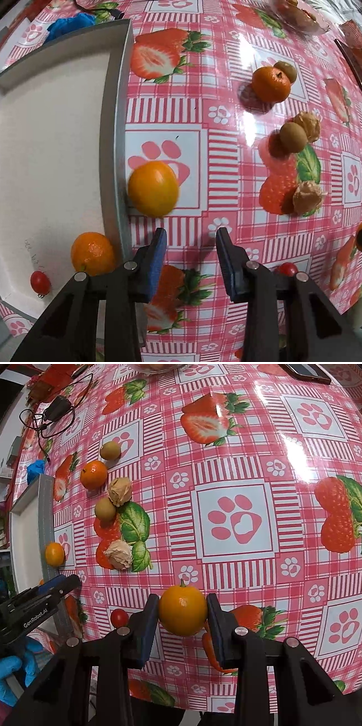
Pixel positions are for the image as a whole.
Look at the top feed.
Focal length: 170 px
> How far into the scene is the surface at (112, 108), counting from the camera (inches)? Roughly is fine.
4 in
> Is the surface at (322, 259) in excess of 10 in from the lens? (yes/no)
No
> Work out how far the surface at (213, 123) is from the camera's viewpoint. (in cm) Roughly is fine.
13 cm
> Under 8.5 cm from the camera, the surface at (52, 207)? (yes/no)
No
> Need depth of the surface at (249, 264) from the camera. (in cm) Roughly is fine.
7 cm
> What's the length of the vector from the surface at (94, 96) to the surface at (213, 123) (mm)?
106 mm
